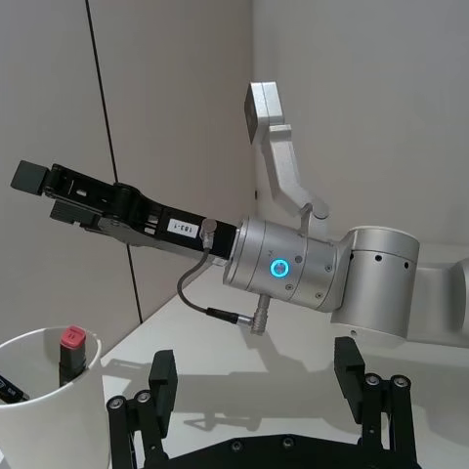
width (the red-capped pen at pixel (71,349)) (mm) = 15
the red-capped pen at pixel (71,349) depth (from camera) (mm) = 236
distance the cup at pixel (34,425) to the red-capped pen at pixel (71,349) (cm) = 6
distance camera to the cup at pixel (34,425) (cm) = 24
